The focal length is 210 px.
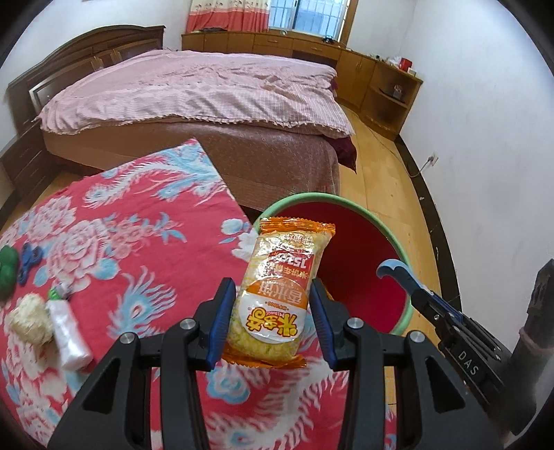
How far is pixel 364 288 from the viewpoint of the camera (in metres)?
0.369

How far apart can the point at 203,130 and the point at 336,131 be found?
42.1 centimetres

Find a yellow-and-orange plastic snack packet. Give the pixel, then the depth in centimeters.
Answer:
(277, 298), 10.4 centimeters

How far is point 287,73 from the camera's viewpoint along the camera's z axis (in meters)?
1.017

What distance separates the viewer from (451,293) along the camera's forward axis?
794 mm

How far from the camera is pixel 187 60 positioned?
127.4 cm

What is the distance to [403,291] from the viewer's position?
251mm

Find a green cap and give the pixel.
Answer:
(55, 294)

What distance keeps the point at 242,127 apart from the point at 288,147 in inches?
6.24

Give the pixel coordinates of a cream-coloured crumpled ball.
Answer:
[29,320]

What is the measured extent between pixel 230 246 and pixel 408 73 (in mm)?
2417

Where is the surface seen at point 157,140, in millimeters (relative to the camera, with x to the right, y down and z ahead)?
(-427, -326, 645)

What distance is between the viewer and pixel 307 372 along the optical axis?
15.3cm

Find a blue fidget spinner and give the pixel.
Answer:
(29,263)

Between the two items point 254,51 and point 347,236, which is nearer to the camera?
point 347,236

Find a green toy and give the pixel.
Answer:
(7, 270)

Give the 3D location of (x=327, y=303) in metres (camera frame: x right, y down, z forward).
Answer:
(0.024, 0.034, 0.092)

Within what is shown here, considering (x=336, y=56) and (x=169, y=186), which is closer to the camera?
(x=169, y=186)

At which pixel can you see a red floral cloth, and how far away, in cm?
[114,242], 20.1 cm

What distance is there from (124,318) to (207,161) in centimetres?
25.2

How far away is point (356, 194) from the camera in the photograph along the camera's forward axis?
120.7 cm

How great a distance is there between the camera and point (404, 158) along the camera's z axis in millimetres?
1659

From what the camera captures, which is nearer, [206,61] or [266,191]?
[266,191]
